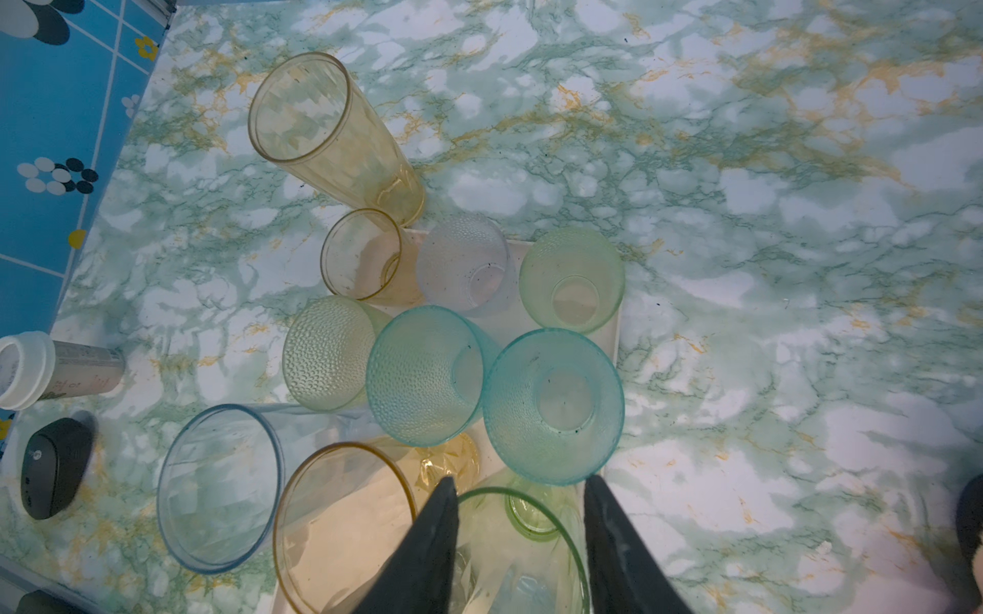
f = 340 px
In the picture, is the tall amber translucent tumbler seen at 308,126 further left or further right than the cup?

Left

with the cup as reference, is the tall amber translucent tumbler seen at 308,126 up or down in the image

Up

In the camera's frame, what displacement brings the pale blue tumbler seen at 554,397 to where the tall amber translucent tumbler seen at 308,126 is? Give left/right, up/down and forward/back. No need to be exact.

Left 19cm; up 18cm; forward 9cm

